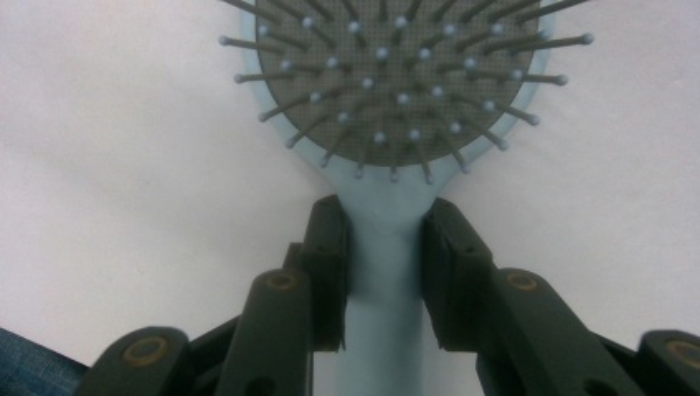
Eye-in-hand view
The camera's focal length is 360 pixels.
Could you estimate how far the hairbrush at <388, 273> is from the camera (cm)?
8.6 centimeters

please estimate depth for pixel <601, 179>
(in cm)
11.2 centimeters

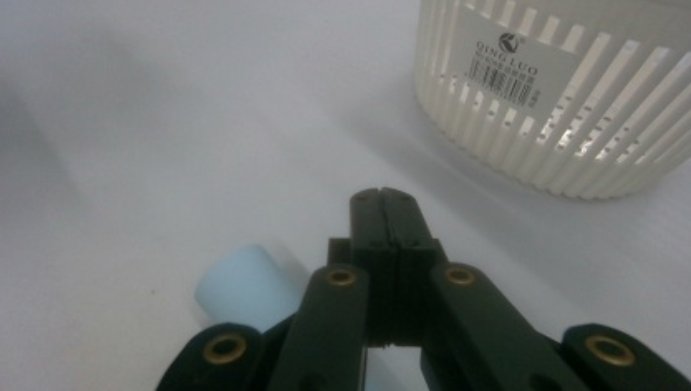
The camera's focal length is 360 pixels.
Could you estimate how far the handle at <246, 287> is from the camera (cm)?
14.1 centimeters

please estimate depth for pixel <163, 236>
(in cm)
16.9 centimeters

